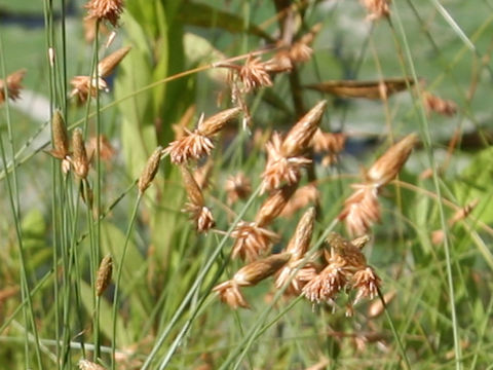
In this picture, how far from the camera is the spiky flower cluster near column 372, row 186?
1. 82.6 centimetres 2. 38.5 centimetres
2
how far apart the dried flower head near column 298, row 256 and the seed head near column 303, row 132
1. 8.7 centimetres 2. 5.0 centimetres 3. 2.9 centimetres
3
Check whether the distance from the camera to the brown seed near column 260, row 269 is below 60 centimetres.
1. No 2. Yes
2
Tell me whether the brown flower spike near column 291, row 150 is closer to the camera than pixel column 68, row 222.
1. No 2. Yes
2
